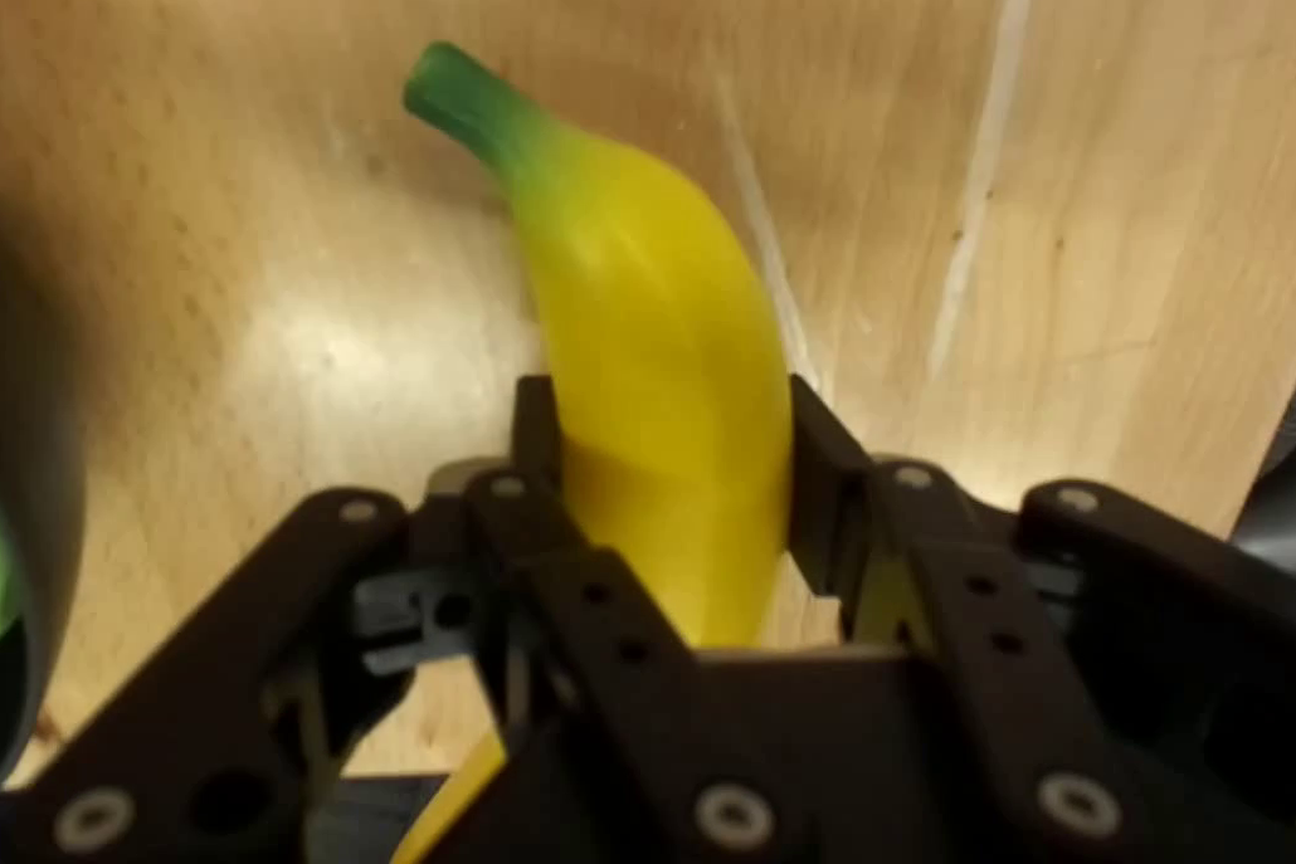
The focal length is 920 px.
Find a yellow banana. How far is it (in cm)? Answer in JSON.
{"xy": [667, 365], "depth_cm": 13.5}
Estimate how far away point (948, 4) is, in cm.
14.9
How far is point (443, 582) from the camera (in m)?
0.12
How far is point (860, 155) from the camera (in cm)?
16.2
